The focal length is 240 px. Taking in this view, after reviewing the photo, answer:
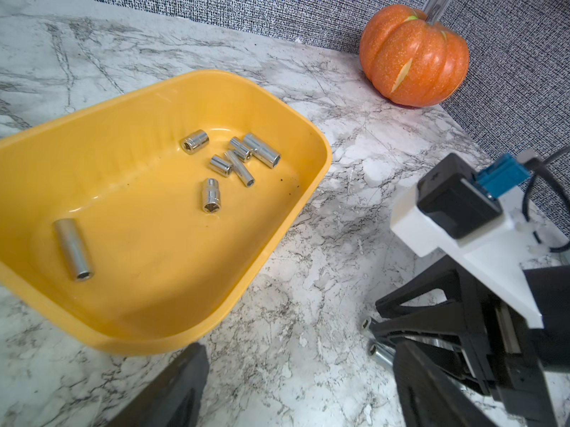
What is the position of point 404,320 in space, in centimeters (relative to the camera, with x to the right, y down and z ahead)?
(9.0, 7.5, 17.4)

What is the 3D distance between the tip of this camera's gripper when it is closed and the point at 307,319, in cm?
11.2

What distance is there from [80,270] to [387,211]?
0.304 metres

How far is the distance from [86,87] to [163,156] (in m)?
0.116

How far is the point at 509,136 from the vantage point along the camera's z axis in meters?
0.504

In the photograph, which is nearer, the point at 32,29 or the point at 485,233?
the point at 485,233

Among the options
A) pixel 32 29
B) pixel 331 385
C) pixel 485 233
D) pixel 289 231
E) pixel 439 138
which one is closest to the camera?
pixel 485 233

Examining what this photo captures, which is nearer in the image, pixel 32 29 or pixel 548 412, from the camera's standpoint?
pixel 548 412

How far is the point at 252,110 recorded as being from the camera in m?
0.273

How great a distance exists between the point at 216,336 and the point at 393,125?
0.430 metres

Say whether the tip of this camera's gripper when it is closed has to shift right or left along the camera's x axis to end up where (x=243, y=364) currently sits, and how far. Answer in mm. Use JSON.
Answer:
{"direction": "left", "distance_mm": 34}

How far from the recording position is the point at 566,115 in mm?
436

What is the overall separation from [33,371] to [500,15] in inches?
33.77

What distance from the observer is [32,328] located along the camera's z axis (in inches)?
5.91

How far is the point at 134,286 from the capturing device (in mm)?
174

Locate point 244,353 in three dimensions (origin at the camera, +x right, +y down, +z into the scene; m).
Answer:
(-0.029, 0.095, 0.174)

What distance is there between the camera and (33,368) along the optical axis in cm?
14.1

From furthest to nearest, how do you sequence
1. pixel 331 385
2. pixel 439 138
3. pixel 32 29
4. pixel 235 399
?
pixel 439 138 → pixel 32 29 → pixel 331 385 → pixel 235 399

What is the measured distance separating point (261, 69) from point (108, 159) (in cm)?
28.0

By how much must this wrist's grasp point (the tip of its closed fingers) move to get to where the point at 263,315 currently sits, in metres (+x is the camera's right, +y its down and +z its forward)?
(-0.021, 0.025, 0.097)

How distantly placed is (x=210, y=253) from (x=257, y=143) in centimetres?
12.9

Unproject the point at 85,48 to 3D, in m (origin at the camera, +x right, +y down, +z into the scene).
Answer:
(-0.230, -0.178, 0.291)

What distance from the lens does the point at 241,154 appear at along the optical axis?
10.41 inches

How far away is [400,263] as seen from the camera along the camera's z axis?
0.870 ft

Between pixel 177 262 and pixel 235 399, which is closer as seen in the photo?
pixel 235 399

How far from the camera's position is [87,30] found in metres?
0.308

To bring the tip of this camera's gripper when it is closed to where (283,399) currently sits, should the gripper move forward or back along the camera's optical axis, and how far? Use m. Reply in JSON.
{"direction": "forward", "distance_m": 0.072}
